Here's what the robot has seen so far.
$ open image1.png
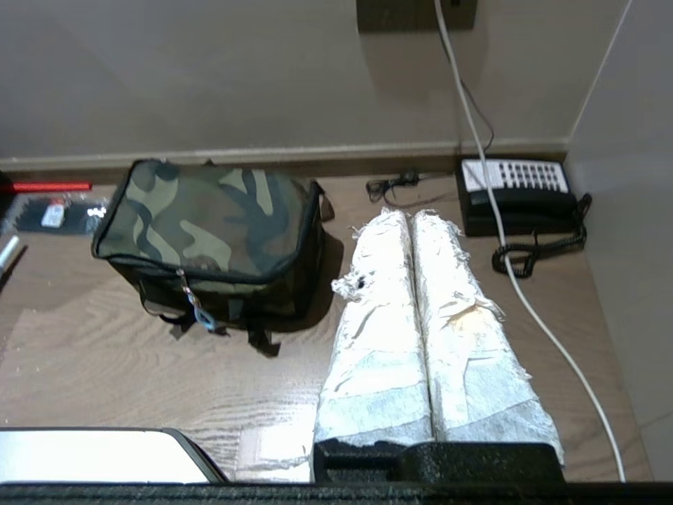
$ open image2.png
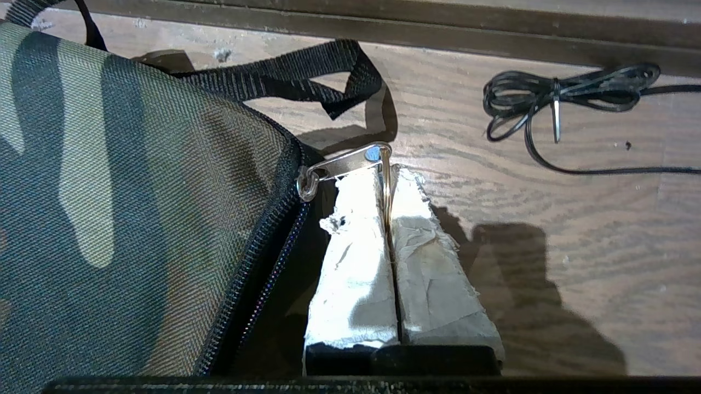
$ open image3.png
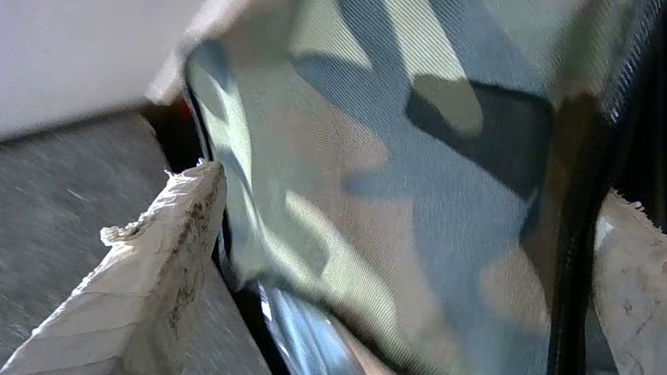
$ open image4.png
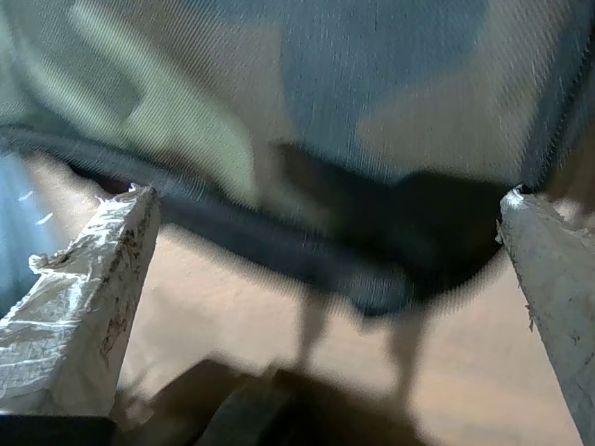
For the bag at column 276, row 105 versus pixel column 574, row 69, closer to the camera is pixel column 574, row 69.
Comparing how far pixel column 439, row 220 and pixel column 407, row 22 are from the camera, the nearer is pixel column 407, row 22.
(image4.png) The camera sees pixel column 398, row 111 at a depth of 150 mm.
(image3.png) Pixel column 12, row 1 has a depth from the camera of 339 mm.
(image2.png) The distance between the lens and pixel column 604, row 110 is 270 mm.
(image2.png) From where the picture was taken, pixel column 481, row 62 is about 291 mm away.
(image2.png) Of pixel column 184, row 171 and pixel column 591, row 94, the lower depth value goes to pixel column 184, row 171.
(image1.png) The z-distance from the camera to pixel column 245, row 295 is 679 mm.
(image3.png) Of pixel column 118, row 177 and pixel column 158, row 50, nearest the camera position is pixel column 158, row 50.
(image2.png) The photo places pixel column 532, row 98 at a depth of 276 mm.
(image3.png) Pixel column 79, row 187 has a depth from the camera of 600 mm.
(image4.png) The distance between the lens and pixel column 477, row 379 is 370 mm.
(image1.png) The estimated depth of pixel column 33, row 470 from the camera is 461 mm.
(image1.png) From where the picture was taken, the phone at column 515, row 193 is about 807 mm away.
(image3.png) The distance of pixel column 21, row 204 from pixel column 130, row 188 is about 129 mm.
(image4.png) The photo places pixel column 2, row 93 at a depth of 253 mm.
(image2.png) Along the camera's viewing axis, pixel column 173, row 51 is 346 mm out.
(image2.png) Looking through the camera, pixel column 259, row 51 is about 327 mm away.
